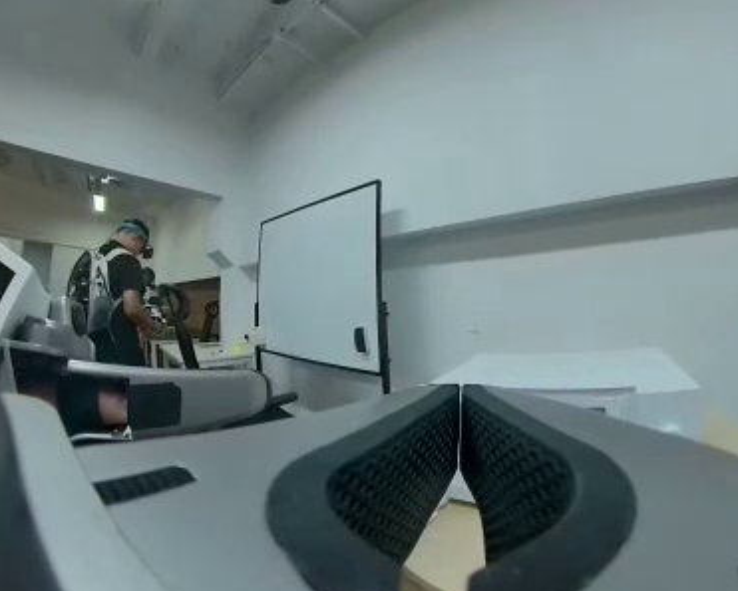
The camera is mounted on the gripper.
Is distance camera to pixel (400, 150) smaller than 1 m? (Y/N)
N
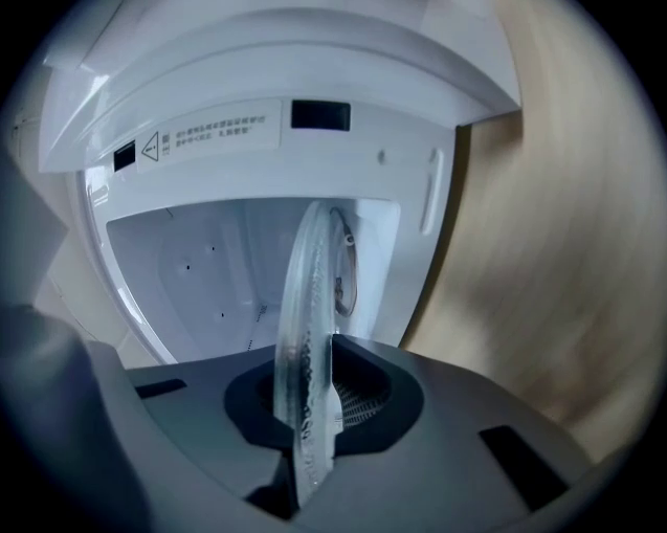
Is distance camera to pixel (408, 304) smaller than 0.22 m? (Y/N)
Y
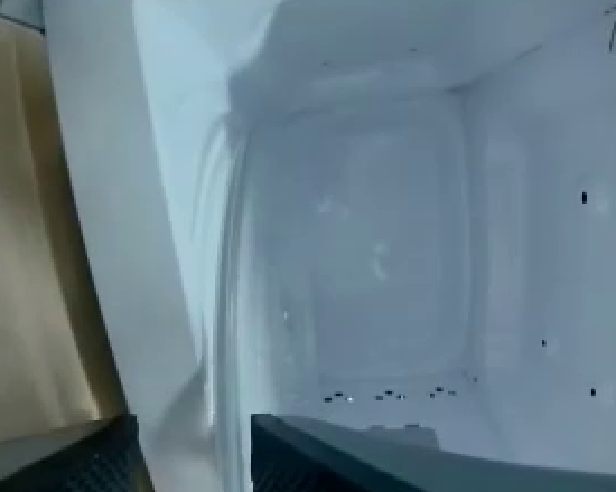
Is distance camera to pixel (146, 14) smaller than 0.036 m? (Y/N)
N
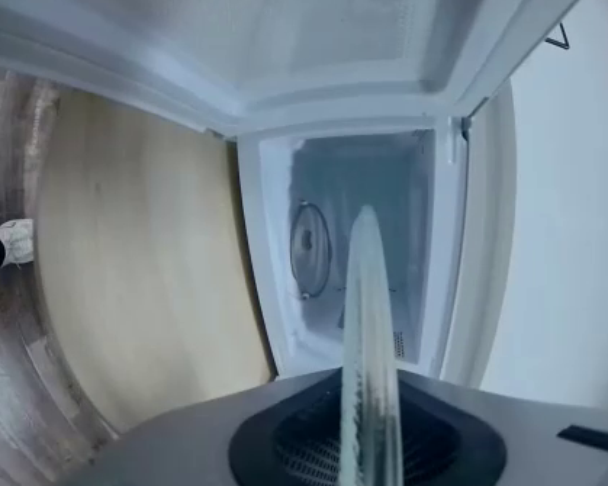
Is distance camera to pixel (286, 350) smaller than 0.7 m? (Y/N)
Y
